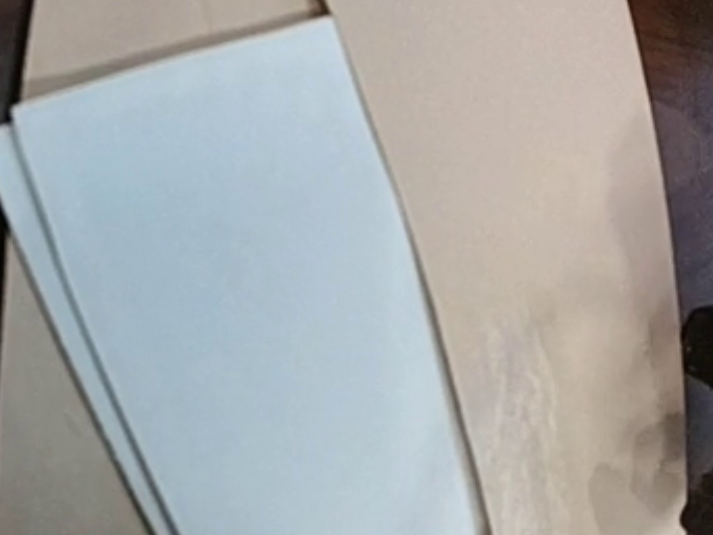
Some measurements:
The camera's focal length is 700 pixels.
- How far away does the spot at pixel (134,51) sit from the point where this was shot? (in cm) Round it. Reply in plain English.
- Its depth is about 8 centimetres.
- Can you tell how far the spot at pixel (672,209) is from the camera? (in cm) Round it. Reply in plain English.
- Looks like 17 centimetres.
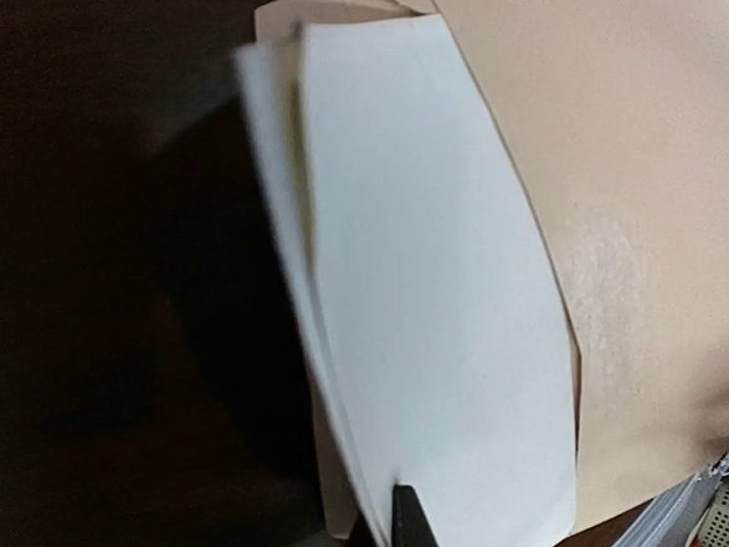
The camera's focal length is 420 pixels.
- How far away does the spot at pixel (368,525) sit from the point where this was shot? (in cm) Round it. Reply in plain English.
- Its depth is about 7 centimetres.
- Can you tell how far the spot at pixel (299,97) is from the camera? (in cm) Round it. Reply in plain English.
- Looks like 7 centimetres.
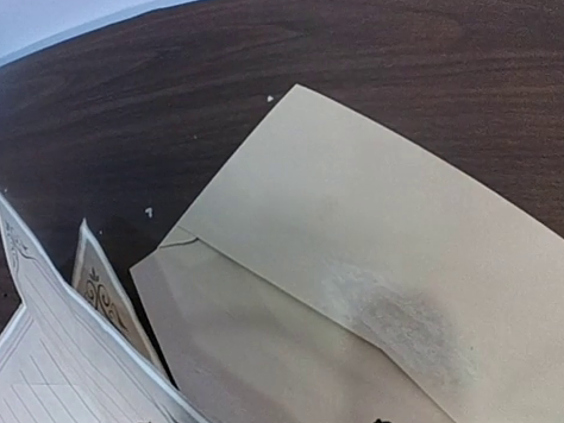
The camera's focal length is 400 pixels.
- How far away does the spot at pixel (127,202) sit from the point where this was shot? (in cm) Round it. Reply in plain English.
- Its depth is about 21 centimetres.
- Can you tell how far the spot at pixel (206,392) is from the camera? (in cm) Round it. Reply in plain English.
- Looks like 16 centimetres.
